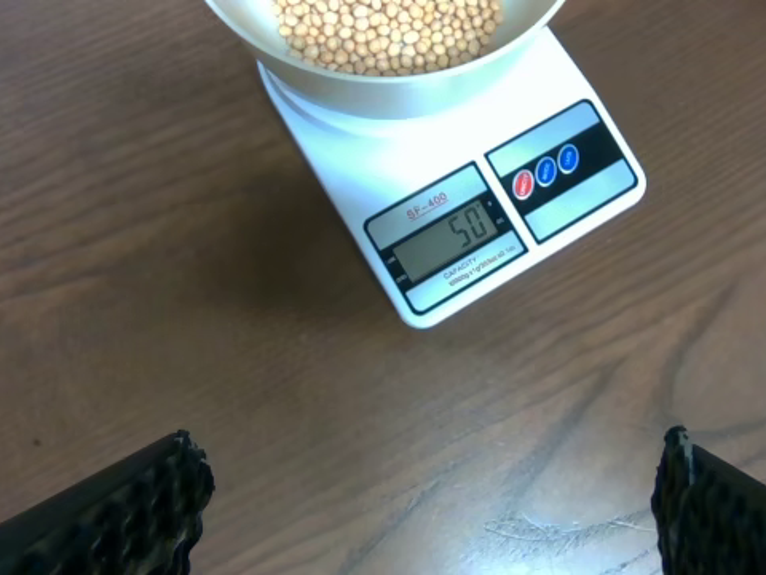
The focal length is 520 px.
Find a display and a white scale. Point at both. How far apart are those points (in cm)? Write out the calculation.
Display: pixel (466, 229), depth ≈ 26.9 cm
White scale: pixel (469, 186), depth ≈ 27.1 cm
Gap across the image ≈ 2.3 cm
Depth gap = 27.1 - 26.9 = 0.2 cm
Distance = √(gap across the image² + depth gap²) = √(2.3² + 0.2²) = 2.3 cm
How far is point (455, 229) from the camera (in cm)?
26.8
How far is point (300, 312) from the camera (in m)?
0.275
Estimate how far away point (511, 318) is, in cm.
28.0
